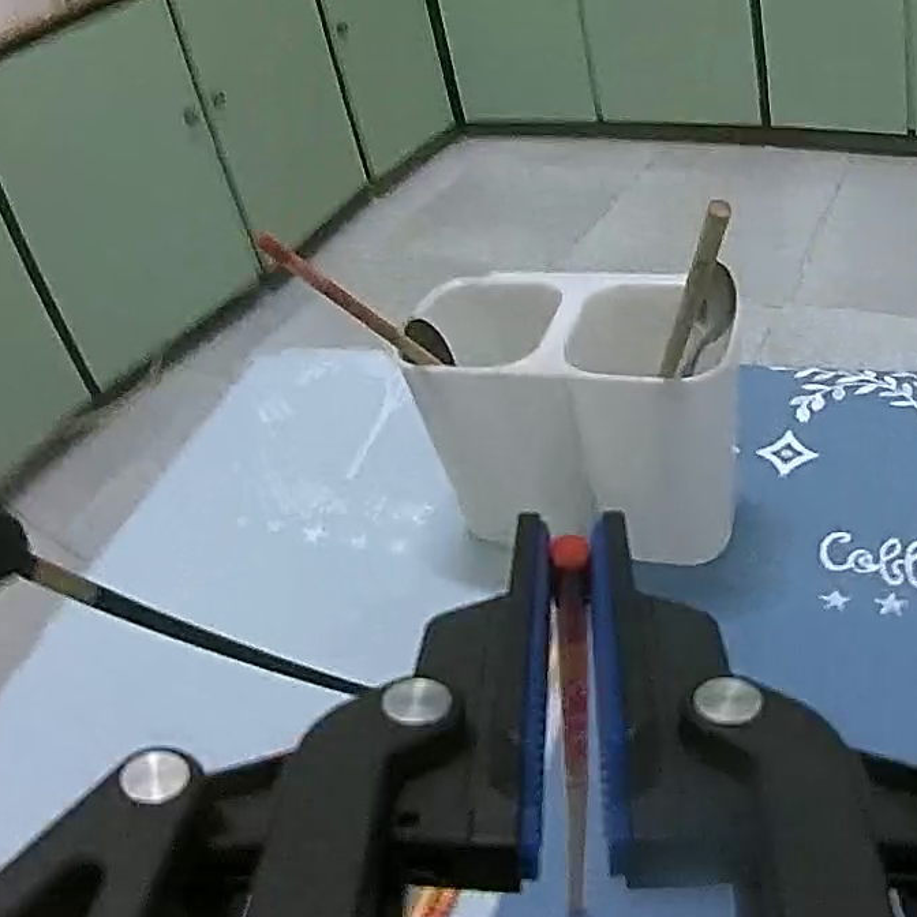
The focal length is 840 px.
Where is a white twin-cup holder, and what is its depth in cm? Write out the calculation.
Location: (553, 412)
Edges: (422, 413), (736, 421)
Apparent size = sqrt((736 - 422)^2 + (421 - 413)^2) = 314 px
Physical size ≈ 14.2 cm
Distance from the camera = focal length * physical size / apparent size = 840 * 14.2 / 314 = 38.0 cm
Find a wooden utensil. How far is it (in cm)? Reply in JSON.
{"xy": [295, 265], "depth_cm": 31.4}
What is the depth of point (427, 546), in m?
0.438
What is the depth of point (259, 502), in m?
0.490
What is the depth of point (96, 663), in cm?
39.3
